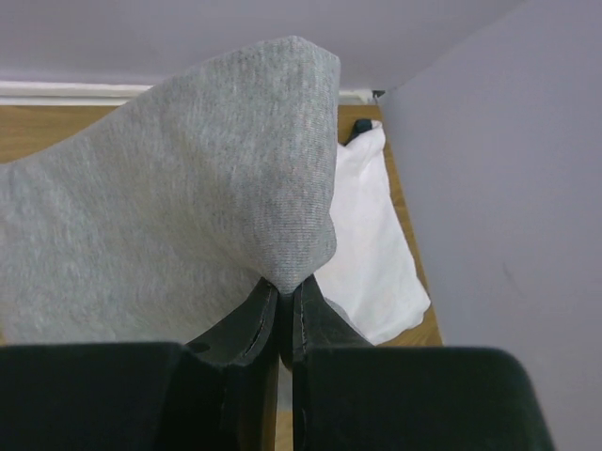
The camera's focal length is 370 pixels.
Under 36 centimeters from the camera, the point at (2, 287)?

yep

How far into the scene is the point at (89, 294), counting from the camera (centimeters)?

roughly 19.8 centimeters

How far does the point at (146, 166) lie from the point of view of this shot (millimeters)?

roughly 175 millimeters

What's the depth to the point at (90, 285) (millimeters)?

roughly 198 millimeters

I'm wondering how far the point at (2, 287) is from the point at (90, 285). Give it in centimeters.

roughly 5.0 centimeters

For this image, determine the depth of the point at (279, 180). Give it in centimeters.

roughly 13.4 centimeters

